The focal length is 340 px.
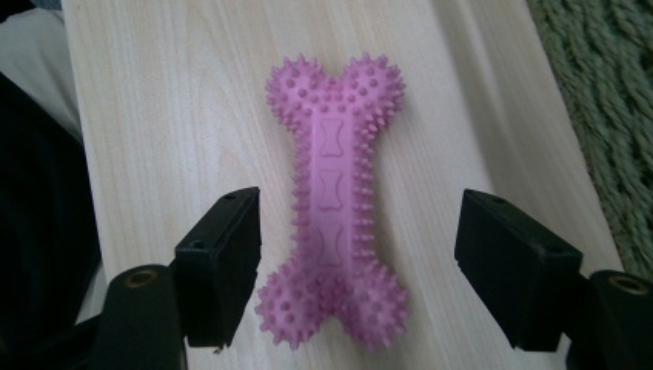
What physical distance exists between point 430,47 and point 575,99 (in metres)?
0.07

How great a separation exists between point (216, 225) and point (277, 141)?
90mm

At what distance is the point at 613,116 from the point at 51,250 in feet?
1.08

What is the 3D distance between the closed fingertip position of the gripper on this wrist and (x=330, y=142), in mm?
31

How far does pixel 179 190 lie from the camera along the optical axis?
0.16 meters

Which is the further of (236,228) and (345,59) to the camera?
(345,59)

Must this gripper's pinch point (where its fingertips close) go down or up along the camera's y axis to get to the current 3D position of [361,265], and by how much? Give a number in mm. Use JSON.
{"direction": "down", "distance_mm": 24}

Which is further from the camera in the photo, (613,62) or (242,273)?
(613,62)

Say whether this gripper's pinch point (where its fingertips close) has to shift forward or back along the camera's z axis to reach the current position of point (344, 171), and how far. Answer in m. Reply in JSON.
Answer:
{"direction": "forward", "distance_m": 0.018}

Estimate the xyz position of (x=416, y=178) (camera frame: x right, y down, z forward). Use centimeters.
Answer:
(4.2, -0.3, 15.4)

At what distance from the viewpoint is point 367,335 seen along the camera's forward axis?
0.391ft

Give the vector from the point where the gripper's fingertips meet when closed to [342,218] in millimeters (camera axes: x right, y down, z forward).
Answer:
(-3, 6, 14)

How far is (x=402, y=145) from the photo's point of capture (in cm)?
15.7

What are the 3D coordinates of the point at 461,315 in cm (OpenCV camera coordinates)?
(5.8, 5.6, 14.4)

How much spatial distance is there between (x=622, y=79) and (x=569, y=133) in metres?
0.03

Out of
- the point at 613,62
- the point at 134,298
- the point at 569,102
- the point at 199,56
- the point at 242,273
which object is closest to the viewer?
the point at 134,298

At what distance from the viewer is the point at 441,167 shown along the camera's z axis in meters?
0.15

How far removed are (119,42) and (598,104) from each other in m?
0.23

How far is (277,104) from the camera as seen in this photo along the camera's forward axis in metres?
0.14

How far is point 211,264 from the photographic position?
67 millimetres

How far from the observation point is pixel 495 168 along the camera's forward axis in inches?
6.00

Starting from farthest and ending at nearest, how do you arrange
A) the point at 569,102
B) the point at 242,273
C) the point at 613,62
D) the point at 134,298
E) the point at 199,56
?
the point at 199,56, the point at 569,102, the point at 613,62, the point at 242,273, the point at 134,298

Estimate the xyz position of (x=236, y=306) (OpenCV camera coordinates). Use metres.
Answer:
(-0.021, 0.029, 0.079)

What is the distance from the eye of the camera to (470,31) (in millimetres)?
163

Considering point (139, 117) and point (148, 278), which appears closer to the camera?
point (148, 278)

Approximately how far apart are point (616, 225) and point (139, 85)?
23.0 cm

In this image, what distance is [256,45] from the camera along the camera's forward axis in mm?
170
